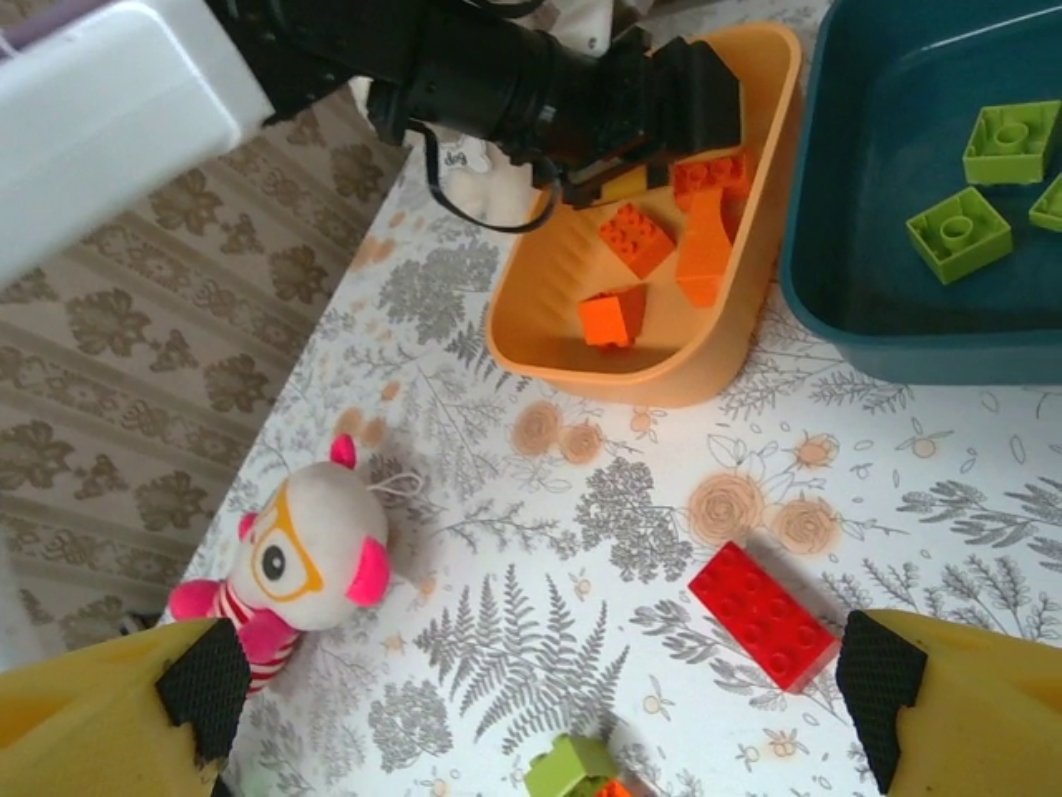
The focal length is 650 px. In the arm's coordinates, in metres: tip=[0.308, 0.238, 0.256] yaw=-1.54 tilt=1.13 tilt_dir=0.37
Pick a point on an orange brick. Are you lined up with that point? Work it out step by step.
Orange brick: pixel (633, 233)
Spot straight below the gripper: (889, 751)
Error right in the image ≈ -0.063 m
Error up in the image ≈ 0.309 m
Image right, in the arm's axes = (cos(yaw), sin(yaw)) = (cos(-1.54), sin(-1.54)) = (0.031, -1.000)
Image up, in the arm's axes = (-sin(yaw), cos(yaw)) = (1.000, 0.031)
Move = error right × image right + error up × image up = -0.063 × (0.031, -1.000) + 0.309 × (1.000, 0.031) = (0.307, 0.073) m
Goal = tip + move = (0.308, 0.238) + (0.307, 0.073) = (0.615, 0.311) m
Distance to move = √(0.307² + 0.073²) = 0.316 m
Lined up (within 0.02 m)? 0.316 ≥ 0.02, so no
